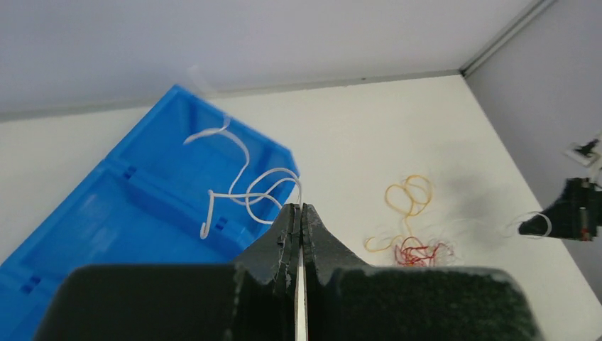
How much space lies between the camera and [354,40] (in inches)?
24.80

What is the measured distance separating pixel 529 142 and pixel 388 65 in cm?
42.0

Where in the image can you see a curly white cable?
[248, 195]

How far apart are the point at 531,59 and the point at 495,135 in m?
0.197

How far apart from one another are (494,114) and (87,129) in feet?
3.157

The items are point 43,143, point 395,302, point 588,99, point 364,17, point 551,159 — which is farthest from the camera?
point 551,159

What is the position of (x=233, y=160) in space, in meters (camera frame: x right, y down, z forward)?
(-0.129, -0.022, 0.550)

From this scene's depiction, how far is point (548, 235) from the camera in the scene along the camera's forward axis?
51.1 cm

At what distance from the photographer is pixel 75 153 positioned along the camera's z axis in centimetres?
48.3

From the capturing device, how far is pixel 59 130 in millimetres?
491

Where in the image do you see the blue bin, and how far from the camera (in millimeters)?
(107, 214), 441 millimeters

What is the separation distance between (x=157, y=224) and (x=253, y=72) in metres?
0.336

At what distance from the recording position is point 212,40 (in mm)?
506

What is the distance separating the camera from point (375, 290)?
0.105ft

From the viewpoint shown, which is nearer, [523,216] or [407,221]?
[407,221]

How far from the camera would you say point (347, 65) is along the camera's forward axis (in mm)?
698

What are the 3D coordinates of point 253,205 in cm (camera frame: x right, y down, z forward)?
(-8.9, 5.6, 53.1)

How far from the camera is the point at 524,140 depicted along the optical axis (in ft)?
2.621
